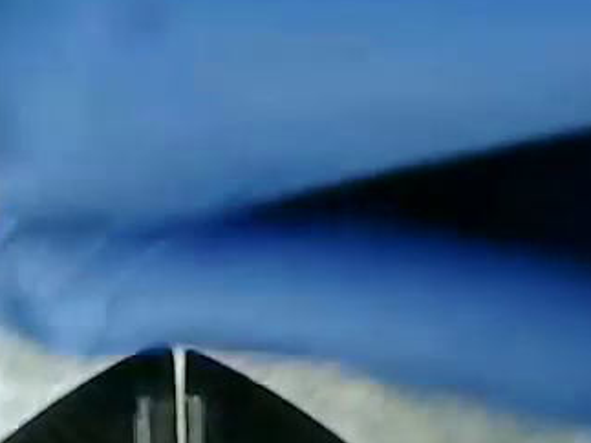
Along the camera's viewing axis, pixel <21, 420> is 0.141 meters out.
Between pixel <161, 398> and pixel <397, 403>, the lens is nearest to pixel <161, 398>.
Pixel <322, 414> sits 0.150 meters from the camera.
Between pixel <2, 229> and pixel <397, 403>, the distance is 0.076 meters.
